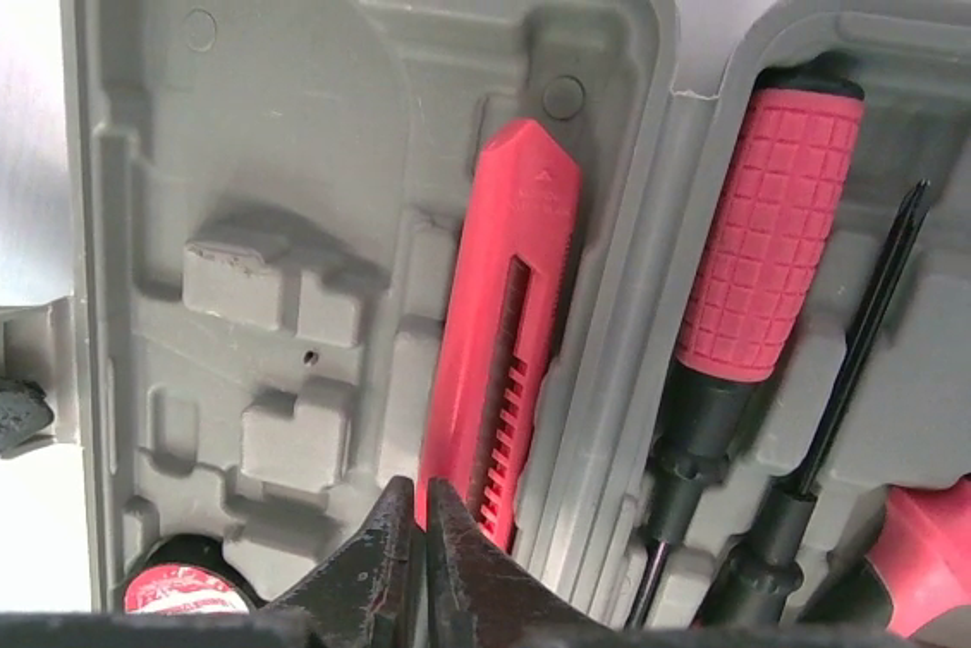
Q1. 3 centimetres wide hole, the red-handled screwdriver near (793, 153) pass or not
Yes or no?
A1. yes

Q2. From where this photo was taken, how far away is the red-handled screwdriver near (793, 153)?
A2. That's 11.5 centimetres.

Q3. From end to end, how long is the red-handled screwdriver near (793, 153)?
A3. It comes to about 9.6 centimetres.

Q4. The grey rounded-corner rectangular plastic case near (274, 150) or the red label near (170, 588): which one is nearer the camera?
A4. I'd say the grey rounded-corner rectangular plastic case.

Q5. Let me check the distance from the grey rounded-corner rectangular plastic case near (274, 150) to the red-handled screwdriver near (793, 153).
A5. Best guess: 10.8 centimetres.

